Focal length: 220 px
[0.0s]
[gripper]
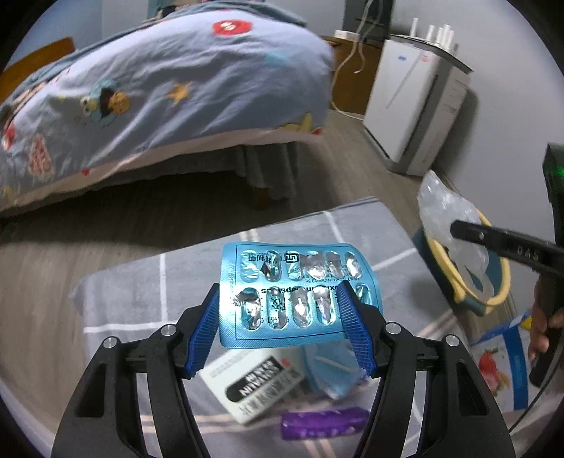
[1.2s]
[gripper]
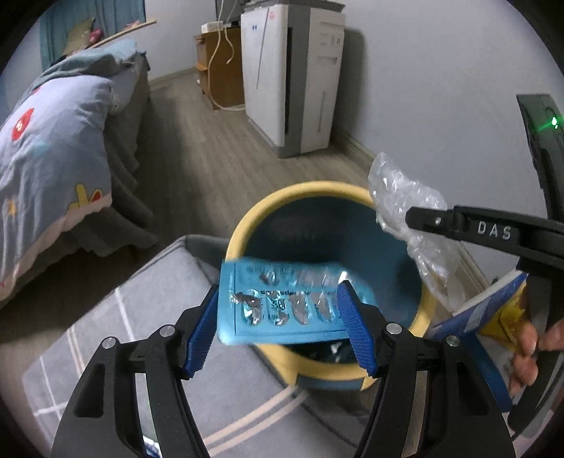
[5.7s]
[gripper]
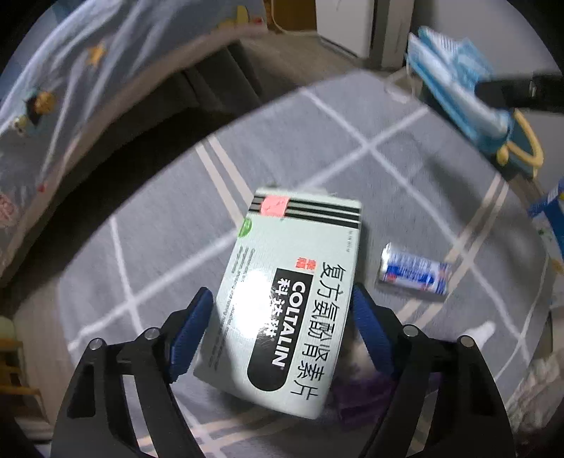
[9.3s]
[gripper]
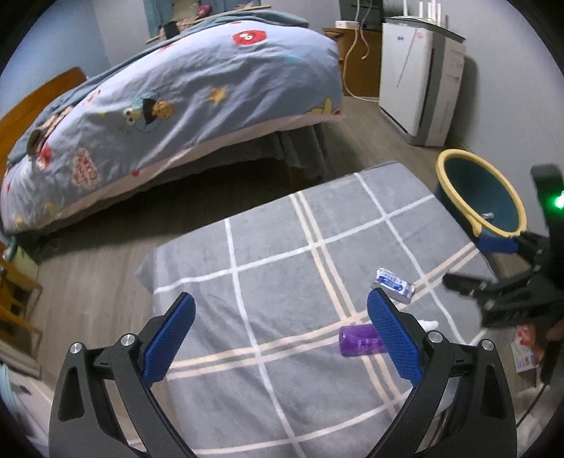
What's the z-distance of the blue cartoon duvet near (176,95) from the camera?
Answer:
about 39.8cm
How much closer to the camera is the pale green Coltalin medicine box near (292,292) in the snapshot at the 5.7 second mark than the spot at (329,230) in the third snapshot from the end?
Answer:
26.2cm
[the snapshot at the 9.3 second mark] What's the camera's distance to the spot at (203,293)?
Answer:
about 28.1cm
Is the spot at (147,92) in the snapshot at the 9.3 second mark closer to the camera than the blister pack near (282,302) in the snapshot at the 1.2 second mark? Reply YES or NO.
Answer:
NO
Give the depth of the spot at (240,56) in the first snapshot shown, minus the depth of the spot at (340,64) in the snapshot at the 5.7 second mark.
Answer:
-37.3cm
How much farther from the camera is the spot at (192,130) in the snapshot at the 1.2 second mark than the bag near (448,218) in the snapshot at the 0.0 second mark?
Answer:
77.9cm
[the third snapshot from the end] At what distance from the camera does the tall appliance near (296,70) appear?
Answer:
about 52.3cm
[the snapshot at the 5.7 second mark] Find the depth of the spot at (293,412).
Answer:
about 7.9cm
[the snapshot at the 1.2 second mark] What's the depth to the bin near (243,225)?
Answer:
about 26.1cm
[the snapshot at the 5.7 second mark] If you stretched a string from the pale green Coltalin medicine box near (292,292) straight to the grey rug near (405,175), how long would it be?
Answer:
about 13.8cm
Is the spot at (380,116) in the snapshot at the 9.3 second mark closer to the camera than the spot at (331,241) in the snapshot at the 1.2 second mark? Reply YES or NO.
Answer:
NO
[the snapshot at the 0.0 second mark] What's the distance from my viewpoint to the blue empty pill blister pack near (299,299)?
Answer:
about 11.3cm
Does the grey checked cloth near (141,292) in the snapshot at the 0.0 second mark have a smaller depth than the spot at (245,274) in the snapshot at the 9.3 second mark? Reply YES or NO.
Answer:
YES
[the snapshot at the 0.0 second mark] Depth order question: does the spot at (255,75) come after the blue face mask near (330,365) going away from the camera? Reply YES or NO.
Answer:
YES
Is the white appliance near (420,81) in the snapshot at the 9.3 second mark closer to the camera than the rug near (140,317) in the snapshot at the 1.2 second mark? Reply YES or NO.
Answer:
NO
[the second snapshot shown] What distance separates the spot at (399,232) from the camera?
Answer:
about 16.4cm
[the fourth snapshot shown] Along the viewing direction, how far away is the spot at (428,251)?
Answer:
about 27.6cm
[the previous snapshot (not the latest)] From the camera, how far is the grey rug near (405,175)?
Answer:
about 16.0cm
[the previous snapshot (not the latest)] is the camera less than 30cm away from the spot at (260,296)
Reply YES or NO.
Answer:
YES
